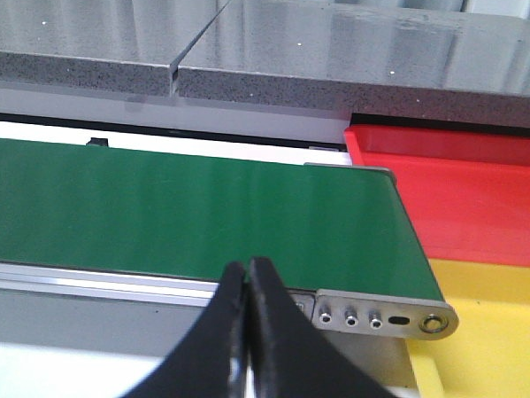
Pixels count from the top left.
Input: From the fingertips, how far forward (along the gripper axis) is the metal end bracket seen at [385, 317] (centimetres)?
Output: about 10.8 centimetres
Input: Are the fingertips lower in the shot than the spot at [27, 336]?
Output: no
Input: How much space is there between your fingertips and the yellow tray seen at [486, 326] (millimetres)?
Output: about 281 millimetres
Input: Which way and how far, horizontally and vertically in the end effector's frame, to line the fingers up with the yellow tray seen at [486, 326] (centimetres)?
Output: 17.3 centimetres to the right, 14.6 centimetres down
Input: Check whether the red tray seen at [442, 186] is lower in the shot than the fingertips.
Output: no
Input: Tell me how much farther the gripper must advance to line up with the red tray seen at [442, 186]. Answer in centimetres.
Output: about 36.4 centimetres
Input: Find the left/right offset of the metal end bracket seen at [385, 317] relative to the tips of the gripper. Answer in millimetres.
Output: 77 millimetres to the right
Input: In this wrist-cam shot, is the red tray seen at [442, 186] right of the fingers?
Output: yes
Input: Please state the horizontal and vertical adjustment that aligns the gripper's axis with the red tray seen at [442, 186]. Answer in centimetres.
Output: 21.9 centimetres to the right, 11.5 centimetres down
